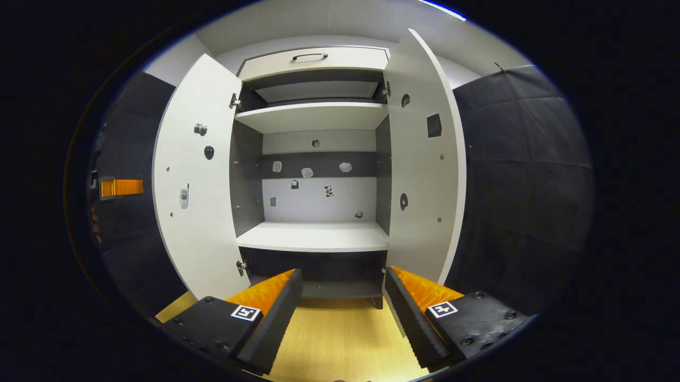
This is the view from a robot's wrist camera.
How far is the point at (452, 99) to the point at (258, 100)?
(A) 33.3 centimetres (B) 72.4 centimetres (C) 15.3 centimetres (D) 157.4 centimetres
(B) 72.4 centimetres

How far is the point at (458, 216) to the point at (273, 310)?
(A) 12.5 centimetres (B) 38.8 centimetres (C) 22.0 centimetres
(C) 22.0 centimetres

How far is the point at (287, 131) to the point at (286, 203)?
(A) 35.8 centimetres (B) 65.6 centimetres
(A) 35.8 centimetres

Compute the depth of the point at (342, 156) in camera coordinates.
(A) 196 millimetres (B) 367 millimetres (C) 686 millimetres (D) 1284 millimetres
(C) 686 millimetres

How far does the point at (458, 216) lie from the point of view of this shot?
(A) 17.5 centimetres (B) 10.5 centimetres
(A) 17.5 centimetres

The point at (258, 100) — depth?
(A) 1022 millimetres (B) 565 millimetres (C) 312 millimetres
(B) 565 millimetres

